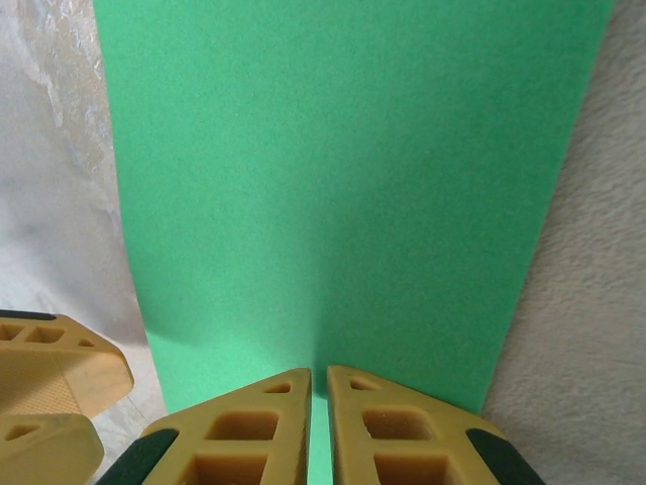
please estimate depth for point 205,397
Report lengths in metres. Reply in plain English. Point 205,397 lies at roughly 0.133 metres from the camera.
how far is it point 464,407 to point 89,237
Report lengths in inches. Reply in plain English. Between point 464,407 and point 89,237, the distance is 5.2 inches.
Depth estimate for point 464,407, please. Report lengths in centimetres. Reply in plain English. From the lens, point 464,407 is about 7.3 centimetres away.
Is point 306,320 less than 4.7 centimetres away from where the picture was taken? No.
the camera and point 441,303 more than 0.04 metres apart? Yes.
